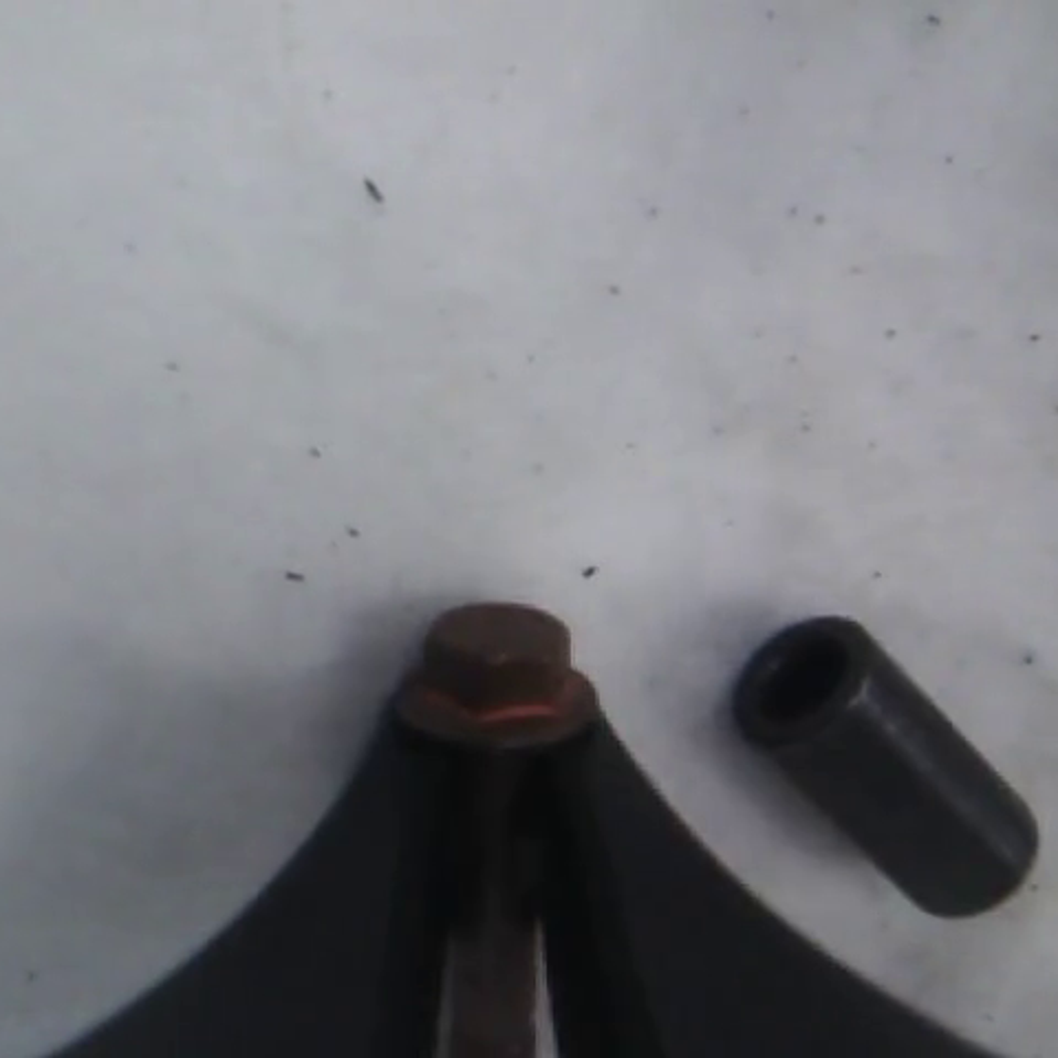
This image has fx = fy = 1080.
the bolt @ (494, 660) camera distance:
10cm
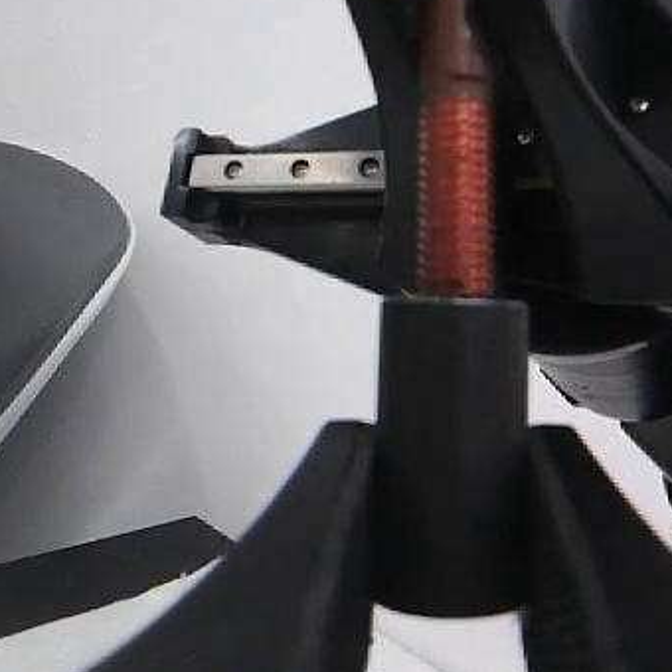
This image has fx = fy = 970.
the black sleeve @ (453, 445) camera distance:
10cm
